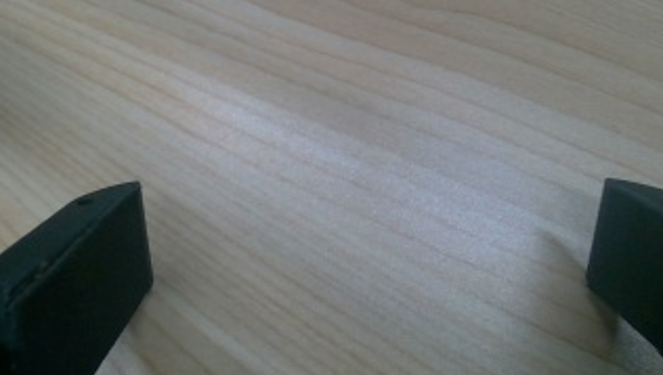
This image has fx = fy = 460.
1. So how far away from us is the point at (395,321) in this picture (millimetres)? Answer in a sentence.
The point at (395,321) sits 81 mm from the camera.
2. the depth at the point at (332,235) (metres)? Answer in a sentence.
Measured from the camera, the point at (332,235) is 0.087 m away.
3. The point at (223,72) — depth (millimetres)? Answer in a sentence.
Along the camera's viewing axis, the point at (223,72) is 103 mm out.
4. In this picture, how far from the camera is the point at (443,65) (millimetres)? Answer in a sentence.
The camera is separated from the point at (443,65) by 104 mm.
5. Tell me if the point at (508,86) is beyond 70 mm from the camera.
Yes.
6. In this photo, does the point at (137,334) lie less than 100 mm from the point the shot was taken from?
Yes.
